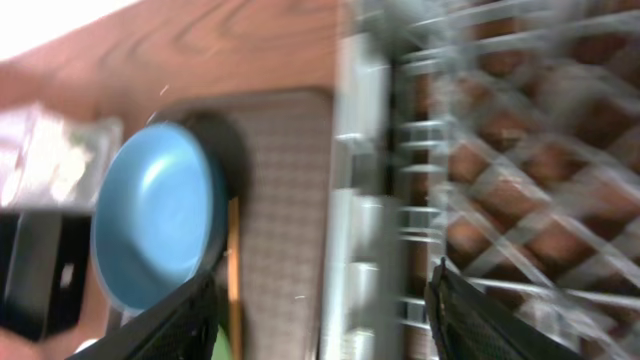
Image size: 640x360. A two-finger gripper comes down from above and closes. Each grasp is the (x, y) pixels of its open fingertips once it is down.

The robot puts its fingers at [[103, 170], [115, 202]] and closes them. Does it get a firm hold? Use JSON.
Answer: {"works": false, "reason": "misses"}

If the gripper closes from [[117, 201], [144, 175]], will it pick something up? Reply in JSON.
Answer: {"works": false, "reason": "slips"}

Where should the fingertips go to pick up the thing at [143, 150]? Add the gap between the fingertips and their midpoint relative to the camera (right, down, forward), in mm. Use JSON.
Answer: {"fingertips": [[140, 325], [149, 263]], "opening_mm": 69, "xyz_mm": [-199, 134, 374]}

